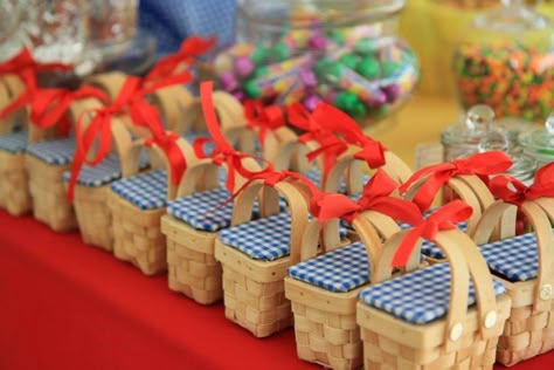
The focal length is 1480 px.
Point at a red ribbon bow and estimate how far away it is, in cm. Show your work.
Location: (105, 114)
Edge pixels: (68, 189), (187, 72)
Span in the image = sqrt((187 - 68)^2 + (189 - 72)^2) = 167 px
Actual span ≈ 13.4 cm
Distance from the camera = focal length * actual span / span in the image = 1480 * 13.4 / 167 = 118.8 cm
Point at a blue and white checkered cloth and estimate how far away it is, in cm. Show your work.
Location: (417, 294)
Edge pixels: (362, 300), (503, 286)
Span in the image = sqrt((503 - 362)^2 + (300 - 286)^2) = 142 px
Actual span ≈ 8.6 cm
Distance from the camera = focal length * actual span / span in the image = 1480 * 8.6 / 142 = 89.6 cm
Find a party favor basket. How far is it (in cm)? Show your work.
Location: (199, 230)
Edge pixels: (188, 296), (210, 159)
Span in the image = sqrt((210 - 188)^2 + (296 - 159)^2) = 139 px
Actual span ≈ 9.8 cm
Distance from the camera = focal length * actual span / span in the image = 1480 * 9.8 / 139 = 104.3 cm
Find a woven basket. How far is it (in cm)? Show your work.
Location: (260, 275)
Edge pixels: (251, 333), (277, 183)
Span in the image = sqrt((277 - 251)^2 + (333 - 183)^2) = 152 px
Actual span ≈ 10.1 cm
Distance from the camera = focal length * actual span / span in the image = 1480 * 10.1 / 152 = 98.3 cm
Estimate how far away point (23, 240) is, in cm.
119.8
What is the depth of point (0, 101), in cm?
129.5
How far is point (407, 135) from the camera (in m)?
1.385
